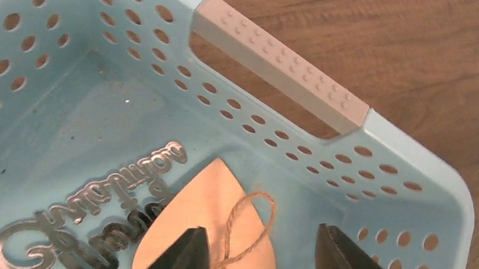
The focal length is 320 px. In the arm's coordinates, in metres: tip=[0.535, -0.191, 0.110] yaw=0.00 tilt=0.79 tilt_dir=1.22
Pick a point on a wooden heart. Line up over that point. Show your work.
Wooden heart: pixel (206, 200)
Where the gripper would land: (212, 237)
Error right in the picture ≈ -0.003 m
Error up in the picture ≈ 0.020 m
Picture right, in the arm's axes = (cos(yaw), sin(yaw)) = (cos(0.00), sin(0.00)) = (1.000, 0.000)
Picture up, in the arm's axes = (-sin(yaw), cos(yaw)) = (0.000, 1.000)
Move = error right * picture right + error up * picture up = -0.003 * (1.000, 0.000) + 0.020 * (0.000, 1.000) = (-0.003, 0.020) m
Target = tip + move = (0.535, -0.191) + (-0.003, 0.020) = (0.532, -0.171) m
Length of the move = sqrt((-0.003)^2 + 0.020^2) = 0.02022 m
Lined up before moving (within 0.02 m)? 0.02022 >= 0.02, so no
